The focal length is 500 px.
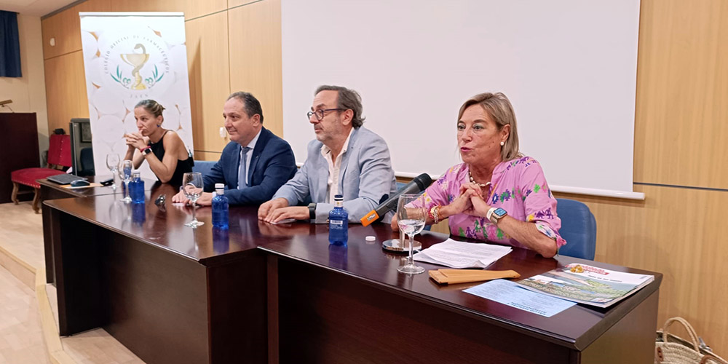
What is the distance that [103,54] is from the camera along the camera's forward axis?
501 centimetres

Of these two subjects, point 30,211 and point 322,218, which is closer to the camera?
point 322,218

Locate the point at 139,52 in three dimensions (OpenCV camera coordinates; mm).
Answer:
(-2217, -1283, 4941)

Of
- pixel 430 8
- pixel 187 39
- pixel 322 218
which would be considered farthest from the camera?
pixel 187 39

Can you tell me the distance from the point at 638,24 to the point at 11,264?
4711 mm

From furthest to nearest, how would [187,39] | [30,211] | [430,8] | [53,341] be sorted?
1. [30,211]
2. [187,39]
3. [430,8]
4. [53,341]

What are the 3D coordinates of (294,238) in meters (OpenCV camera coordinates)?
(-0.25, 0.20, 1.78)

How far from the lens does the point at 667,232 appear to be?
2.35 metres

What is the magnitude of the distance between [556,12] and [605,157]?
2.59 ft

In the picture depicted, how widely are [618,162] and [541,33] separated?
0.78 m

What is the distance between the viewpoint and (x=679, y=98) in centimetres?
225

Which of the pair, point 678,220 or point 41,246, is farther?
point 41,246

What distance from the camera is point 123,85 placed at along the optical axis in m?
5.03

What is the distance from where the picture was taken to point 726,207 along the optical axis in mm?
2166

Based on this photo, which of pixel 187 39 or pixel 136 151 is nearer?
pixel 136 151

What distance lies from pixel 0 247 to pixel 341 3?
3.58 meters

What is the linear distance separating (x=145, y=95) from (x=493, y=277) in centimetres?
456

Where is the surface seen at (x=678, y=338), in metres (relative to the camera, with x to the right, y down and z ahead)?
(1.38, 0.69, 2.21)

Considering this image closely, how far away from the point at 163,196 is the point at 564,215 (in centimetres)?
190

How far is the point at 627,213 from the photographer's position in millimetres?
2469

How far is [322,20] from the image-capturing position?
3826 mm

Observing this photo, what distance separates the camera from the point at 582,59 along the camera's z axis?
8.25ft

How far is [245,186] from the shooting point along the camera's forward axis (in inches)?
114
